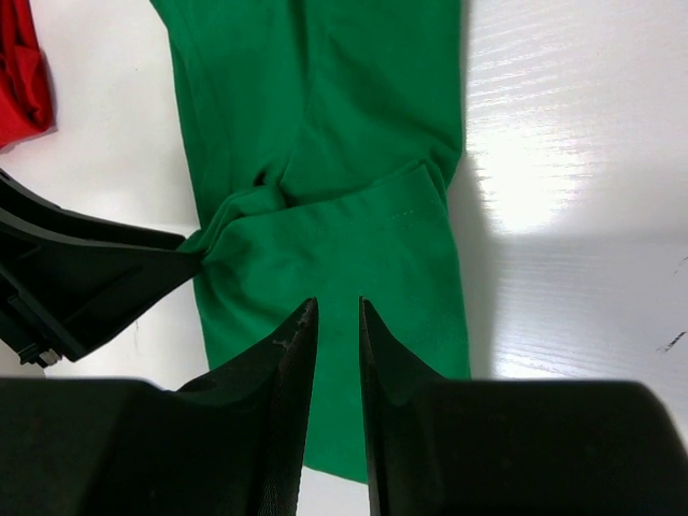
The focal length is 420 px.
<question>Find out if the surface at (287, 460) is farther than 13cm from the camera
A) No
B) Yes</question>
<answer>A) No</answer>
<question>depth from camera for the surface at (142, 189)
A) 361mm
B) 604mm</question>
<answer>A) 361mm</answer>
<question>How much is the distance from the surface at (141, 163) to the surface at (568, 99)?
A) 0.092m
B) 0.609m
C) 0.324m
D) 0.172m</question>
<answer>C) 0.324m</answer>
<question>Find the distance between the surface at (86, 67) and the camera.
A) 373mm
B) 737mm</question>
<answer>A) 373mm</answer>
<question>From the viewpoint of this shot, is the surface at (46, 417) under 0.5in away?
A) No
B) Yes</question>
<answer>A) No</answer>
